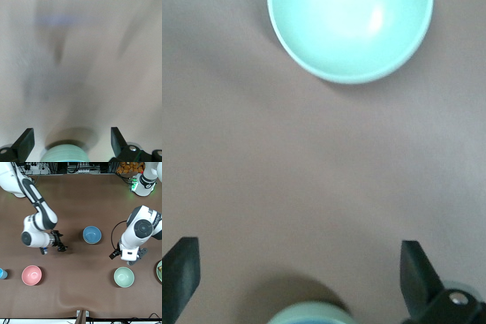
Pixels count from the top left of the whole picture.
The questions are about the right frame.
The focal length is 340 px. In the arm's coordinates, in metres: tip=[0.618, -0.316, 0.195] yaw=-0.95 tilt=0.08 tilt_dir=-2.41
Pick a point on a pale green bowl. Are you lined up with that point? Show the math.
Pale green bowl: pixel (302, 313)
Going straight down, the gripper lands at: (310, 156)
Gap right in the picture ~ -0.013 m
Gap up in the picture ~ -0.166 m
Picture right, in the arm's axes = (cos(yaw), sin(yaw)) = (cos(-0.95), sin(-0.95)) = (0.582, -0.813)
Picture up, in the arm's axes = (-sin(yaw), cos(yaw)) = (0.813, 0.582)
Move = gap right * picture right + gap up * picture up = -0.013 * (0.582, -0.813) + (-0.166) * (0.813, 0.582) = (-0.143, -0.086) m
Goal = tip + move = (0.618, -0.316) + (-0.143, -0.086) = (0.475, -0.402) m
Length of the move = sqrt((-0.143)**2 + (-0.086)**2) = 0.167 m
Lined up (within 0.02 m)? 0.167 >= 0.02, so no
